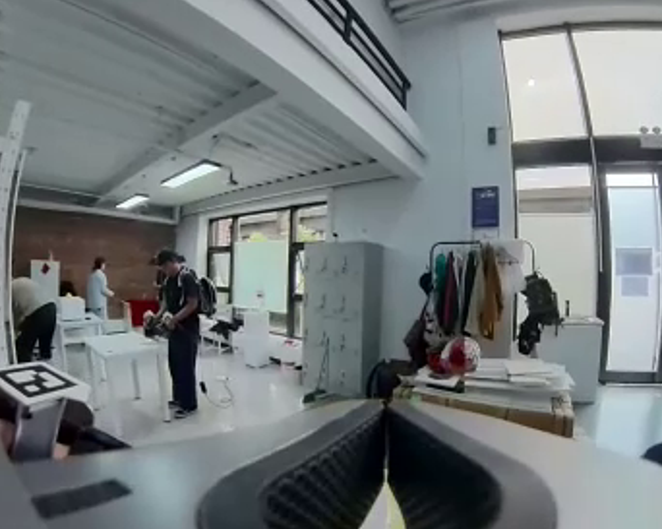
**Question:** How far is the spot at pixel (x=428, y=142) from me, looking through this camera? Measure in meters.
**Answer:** About 3.242 meters from the camera.

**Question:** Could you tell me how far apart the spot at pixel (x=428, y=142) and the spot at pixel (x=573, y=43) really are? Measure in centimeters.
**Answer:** About 236.8 centimeters apart.

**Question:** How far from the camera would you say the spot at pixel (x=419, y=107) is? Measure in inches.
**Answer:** I'd estimate 131.4 inches.

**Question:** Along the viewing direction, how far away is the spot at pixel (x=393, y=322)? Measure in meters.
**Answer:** Depth: 3.452 meters.

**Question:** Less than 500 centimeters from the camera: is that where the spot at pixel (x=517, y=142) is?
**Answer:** Yes.

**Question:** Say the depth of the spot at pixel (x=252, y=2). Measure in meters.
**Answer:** About 1.328 meters from the camera.

